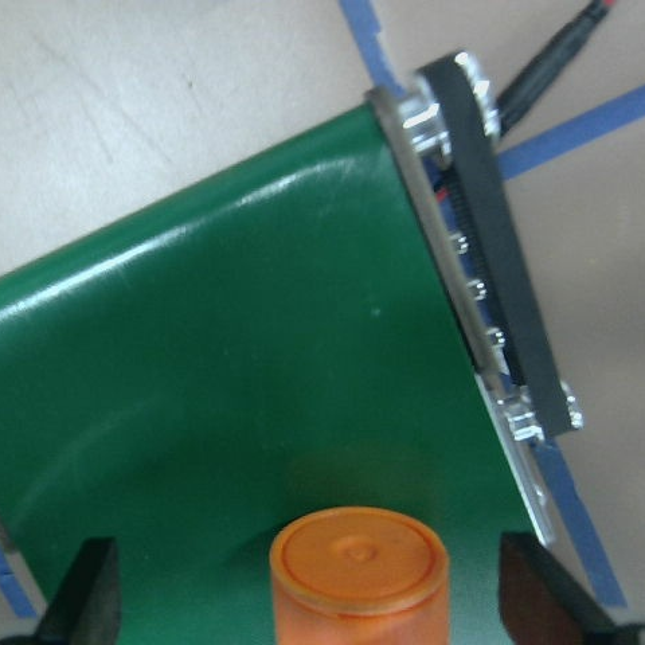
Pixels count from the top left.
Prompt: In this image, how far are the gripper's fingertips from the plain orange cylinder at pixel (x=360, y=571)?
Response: 1.5 centimeters

